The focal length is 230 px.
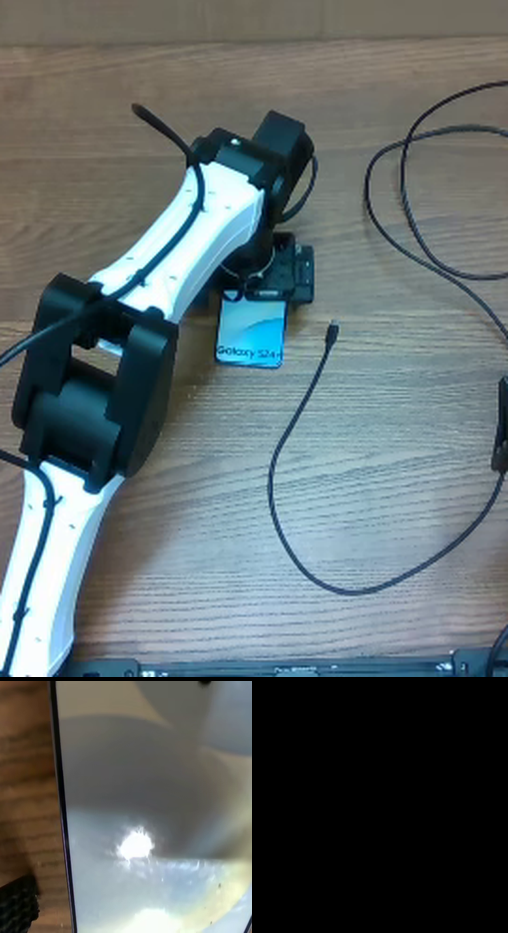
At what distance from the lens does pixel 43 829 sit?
8.6 centimetres

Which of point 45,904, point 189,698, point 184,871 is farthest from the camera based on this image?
point 45,904

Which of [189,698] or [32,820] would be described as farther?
[32,820]

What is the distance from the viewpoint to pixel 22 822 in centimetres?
8.5

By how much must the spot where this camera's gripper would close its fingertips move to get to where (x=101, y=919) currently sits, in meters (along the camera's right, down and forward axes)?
(-0.018, 0.013, 0.002)

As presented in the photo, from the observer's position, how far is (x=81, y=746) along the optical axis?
0.063 meters

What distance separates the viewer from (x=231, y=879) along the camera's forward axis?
83mm

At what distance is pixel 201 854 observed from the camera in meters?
0.078

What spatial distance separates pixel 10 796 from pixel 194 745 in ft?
0.204

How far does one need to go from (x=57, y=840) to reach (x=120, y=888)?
0.030m

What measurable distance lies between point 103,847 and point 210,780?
0.041 m

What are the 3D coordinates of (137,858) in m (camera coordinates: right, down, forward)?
(0.004, 0.018, 0.080)

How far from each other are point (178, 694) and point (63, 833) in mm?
57

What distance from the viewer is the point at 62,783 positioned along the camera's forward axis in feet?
0.227

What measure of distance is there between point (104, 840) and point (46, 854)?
0.028m

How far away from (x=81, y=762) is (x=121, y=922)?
0.070 m

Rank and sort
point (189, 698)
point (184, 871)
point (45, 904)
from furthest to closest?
1. point (45, 904)
2. point (184, 871)
3. point (189, 698)

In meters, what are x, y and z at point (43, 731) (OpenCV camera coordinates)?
(-0.024, -0.022, 0.069)

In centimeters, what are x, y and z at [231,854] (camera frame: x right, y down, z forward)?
(3.8, 1.7, 7.7)

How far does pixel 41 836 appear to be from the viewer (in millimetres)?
87

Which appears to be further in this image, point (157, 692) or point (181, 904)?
point (181, 904)

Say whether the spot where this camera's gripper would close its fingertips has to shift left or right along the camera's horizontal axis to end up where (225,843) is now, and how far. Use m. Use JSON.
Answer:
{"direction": "right", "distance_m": 0.027}

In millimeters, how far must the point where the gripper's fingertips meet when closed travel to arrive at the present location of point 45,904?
46

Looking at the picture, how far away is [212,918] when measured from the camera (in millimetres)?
93

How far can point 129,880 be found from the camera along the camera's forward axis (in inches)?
3.36
